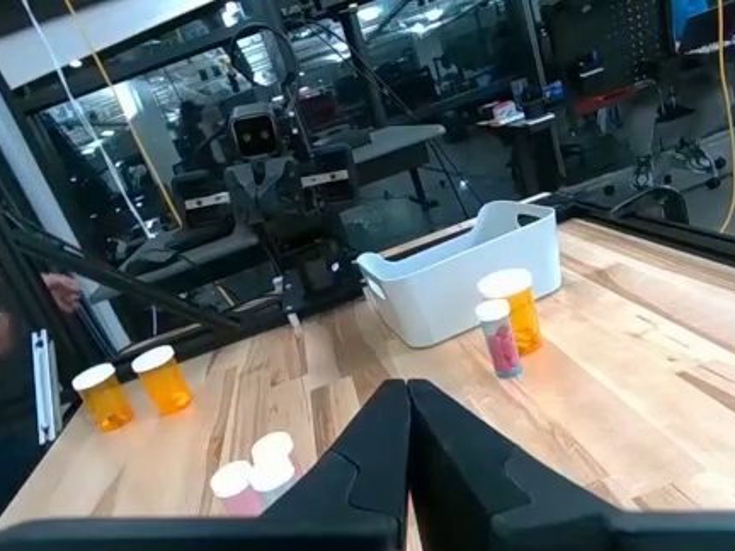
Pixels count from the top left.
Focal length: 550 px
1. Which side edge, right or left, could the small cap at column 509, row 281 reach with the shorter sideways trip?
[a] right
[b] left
a
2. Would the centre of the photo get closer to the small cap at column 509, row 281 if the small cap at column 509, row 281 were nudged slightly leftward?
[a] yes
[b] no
a
